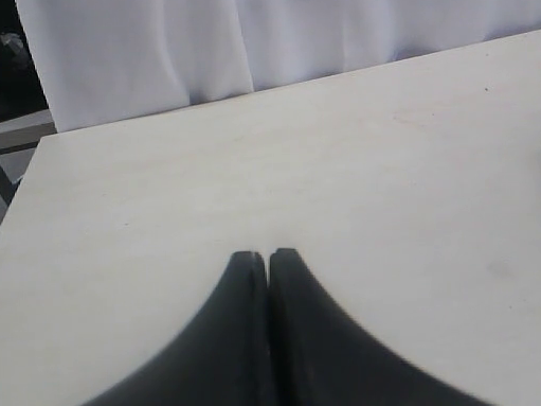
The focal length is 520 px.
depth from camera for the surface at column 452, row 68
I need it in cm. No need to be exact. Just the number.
65

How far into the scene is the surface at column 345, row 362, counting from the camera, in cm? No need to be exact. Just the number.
7

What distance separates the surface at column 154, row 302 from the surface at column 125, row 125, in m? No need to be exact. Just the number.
0.33

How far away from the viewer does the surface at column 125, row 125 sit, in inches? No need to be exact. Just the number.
26

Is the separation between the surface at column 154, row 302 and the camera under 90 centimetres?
yep

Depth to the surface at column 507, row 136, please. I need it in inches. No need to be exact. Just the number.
20

